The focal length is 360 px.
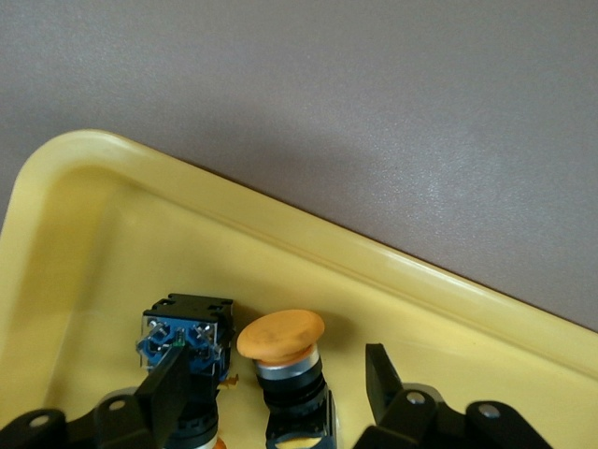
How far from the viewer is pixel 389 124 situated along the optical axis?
161 millimetres

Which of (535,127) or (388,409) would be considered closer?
(388,409)

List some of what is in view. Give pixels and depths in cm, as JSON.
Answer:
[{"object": "yellow-capped button", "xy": [285, 361], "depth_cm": 14.7}]

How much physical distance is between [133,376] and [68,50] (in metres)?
0.163

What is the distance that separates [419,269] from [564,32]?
0.119m

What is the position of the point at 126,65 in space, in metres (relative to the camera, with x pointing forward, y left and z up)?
(0.166, 0.081, 0.074)

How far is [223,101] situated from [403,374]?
156 millimetres

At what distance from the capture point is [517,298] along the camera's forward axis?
0.168 m

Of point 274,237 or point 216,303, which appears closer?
point 274,237

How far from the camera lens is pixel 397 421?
0.098 metres

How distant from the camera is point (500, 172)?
161 mm

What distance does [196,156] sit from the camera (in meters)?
0.169

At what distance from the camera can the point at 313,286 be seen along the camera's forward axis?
0.569 ft

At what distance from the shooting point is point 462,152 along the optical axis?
0.161m

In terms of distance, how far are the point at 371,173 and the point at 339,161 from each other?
15 mm

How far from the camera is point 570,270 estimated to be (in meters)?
0.164

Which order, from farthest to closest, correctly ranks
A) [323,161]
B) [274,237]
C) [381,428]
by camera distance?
[323,161]
[274,237]
[381,428]

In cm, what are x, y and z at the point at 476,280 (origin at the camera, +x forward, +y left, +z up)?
(16.8, -8.2, -2.5)
